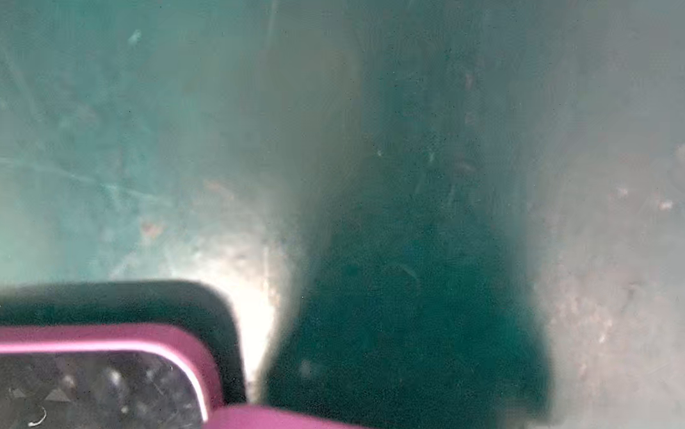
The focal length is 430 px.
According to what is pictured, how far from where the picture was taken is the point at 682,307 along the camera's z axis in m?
0.084

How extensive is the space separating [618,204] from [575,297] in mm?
21

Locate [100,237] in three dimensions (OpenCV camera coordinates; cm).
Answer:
(-4.9, 0.5, 9.9)

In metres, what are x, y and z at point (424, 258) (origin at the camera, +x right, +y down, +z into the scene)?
(0.018, 0.009, 0.089)

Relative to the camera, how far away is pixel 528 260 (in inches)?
3.39

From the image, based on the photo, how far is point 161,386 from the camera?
9.8cm

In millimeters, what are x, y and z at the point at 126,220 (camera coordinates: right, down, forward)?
(-43, 1, 97)

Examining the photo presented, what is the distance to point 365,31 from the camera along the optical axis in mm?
80

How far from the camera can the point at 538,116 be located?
0.079m

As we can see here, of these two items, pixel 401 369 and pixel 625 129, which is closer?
pixel 625 129

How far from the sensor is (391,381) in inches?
3.86

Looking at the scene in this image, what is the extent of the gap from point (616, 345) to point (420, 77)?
0.070 metres

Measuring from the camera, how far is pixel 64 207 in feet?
0.322

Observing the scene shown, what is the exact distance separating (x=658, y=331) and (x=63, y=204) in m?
0.129

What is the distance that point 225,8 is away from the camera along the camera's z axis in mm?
82

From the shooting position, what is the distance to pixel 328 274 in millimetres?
93

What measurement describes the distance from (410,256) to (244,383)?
48 millimetres

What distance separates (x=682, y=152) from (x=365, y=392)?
0.269 feet

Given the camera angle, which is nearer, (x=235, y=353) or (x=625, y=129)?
(x=625, y=129)

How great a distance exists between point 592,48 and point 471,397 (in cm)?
7.4
